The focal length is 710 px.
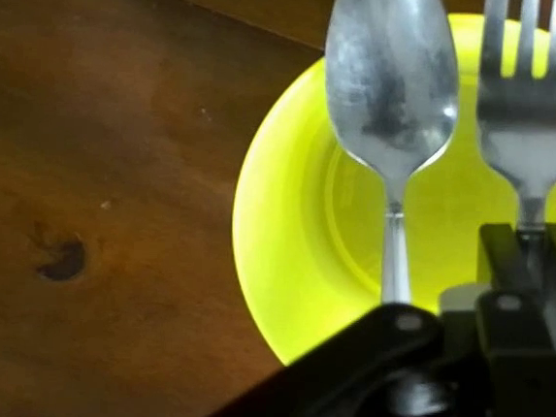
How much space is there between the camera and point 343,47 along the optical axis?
164 millimetres

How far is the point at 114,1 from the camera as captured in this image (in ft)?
0.77

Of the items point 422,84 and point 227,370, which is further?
point 227,370

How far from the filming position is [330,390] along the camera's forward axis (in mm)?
103

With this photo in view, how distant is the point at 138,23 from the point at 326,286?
0.337 ft

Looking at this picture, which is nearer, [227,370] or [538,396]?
[538,396]

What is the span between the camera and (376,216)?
0.24 m

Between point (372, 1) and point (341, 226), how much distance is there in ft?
0.32

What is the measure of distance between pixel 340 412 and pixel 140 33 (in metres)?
0.17

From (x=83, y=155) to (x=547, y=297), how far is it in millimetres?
164

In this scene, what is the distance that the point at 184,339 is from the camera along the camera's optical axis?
265mm

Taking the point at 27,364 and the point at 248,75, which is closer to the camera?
the point at 248,75

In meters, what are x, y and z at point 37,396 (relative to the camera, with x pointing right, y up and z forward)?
(-0.086, -0.069, 0.282)

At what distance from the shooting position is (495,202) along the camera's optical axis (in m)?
0.23

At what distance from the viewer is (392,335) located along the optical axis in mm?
114

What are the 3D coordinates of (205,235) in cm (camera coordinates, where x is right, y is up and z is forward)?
(-2.4, -0.9, 25.2)

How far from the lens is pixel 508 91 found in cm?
15.7

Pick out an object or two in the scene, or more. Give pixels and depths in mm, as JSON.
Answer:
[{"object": "silver spoon", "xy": [391, 62], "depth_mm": 162}, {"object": "yellow bowl", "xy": [286, 227], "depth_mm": 210}]
